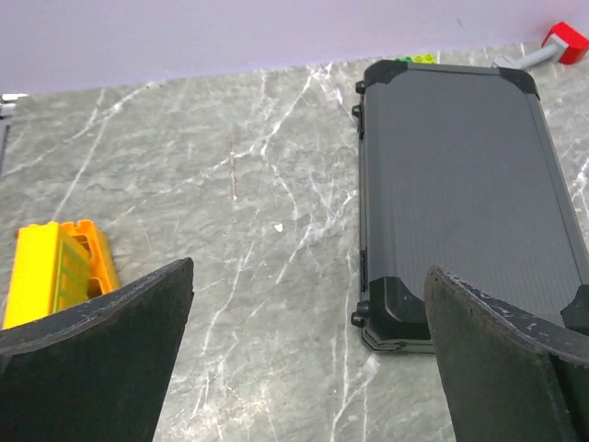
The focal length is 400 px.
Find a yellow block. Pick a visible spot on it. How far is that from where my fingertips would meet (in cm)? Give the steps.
Where the fingertips would meet: pixel (307, 270), depth: about 14.9 cm
Yellow block: pixel (59, 272), depth: about 33.9 cm
Forward = object depth - fingertip depth = 33.9 - 14.9 = 19.0 cm
Right of the fingertips: about -22.1 cm
Down from the fingertips: about 2.4 cm
Distance = sqrt(forward^2 + right^2 + down^2) = sqrt(19.0^2 + (-22.1)^2 + 2.4^2) = 29.2 cm
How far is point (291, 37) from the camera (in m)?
0.567
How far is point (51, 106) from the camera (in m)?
0.538
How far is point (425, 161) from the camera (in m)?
0.405
